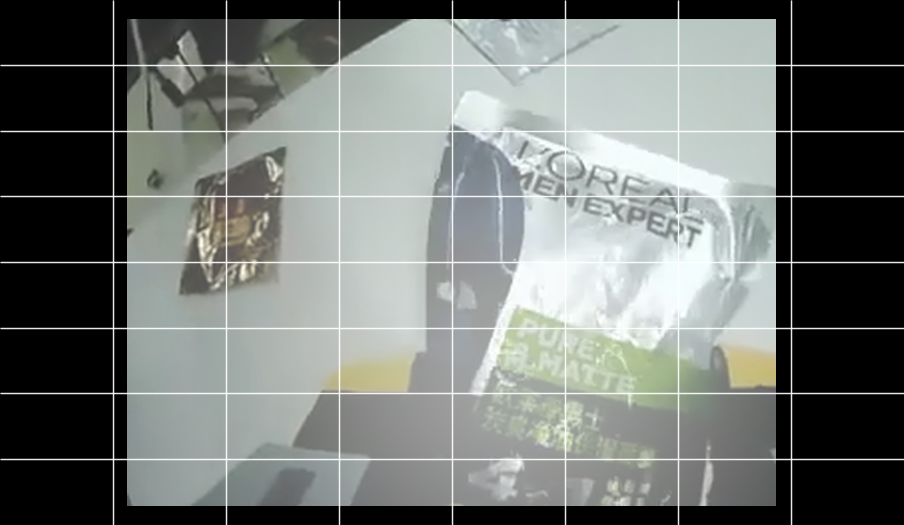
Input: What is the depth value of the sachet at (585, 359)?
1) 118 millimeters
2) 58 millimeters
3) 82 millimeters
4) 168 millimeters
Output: 1
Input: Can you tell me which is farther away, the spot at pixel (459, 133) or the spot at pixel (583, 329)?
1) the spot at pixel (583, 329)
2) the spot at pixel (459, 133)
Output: 2
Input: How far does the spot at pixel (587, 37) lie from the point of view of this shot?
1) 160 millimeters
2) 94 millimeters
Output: 1
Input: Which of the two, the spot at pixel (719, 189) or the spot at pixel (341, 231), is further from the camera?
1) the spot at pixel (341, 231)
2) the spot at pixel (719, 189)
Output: 1
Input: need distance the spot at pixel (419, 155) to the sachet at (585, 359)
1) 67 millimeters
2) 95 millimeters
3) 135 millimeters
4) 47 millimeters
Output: 2
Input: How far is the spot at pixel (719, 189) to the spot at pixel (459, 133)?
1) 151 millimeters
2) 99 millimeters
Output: 2
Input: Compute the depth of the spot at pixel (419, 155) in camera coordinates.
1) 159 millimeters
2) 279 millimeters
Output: 1
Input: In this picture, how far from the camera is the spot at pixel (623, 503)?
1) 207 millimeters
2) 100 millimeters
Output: 2
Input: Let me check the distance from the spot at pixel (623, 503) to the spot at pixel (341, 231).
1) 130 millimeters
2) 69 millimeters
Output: 1
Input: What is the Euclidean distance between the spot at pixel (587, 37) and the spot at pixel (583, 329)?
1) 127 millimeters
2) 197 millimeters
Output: 1
